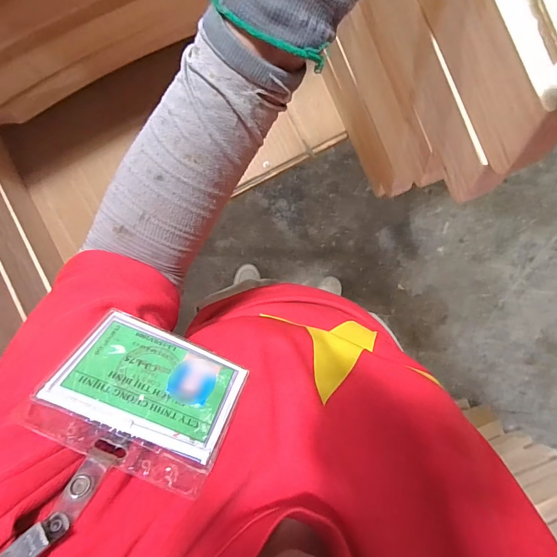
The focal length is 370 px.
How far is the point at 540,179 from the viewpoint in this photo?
1.329m

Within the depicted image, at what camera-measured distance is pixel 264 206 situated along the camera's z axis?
1339 mm

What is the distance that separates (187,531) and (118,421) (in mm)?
63

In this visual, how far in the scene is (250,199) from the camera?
4.363 ft

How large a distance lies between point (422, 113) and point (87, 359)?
0.966 feet

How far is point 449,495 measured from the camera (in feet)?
0.647

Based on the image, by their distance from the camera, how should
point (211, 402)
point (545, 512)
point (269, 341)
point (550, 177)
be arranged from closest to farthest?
1. point (211, 402)
2. point (269, 341)
3. point (545, 512)
4. point (550, 177)

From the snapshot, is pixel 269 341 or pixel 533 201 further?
pixel 533 201

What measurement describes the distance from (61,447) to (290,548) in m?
0.124

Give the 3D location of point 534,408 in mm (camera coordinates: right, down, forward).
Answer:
(1001, 510, 1421)

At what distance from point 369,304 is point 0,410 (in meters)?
1.304

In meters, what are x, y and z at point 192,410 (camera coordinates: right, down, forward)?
(-0.048, 0.075, 0.208)

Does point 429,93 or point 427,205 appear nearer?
point 429,93

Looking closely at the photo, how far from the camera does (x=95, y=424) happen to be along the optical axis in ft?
0.605

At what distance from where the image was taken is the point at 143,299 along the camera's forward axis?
253 mm

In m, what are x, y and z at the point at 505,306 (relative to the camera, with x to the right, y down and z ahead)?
(0.866, 0.109, 1.395)

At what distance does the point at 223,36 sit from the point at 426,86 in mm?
159

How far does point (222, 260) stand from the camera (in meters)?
1.348

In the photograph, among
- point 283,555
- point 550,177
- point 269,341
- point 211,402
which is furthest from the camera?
point 550,177

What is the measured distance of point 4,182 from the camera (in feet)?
1.629

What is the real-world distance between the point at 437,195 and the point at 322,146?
954 mm

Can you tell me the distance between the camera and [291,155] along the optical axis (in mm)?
545

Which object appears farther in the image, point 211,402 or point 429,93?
point 429,93
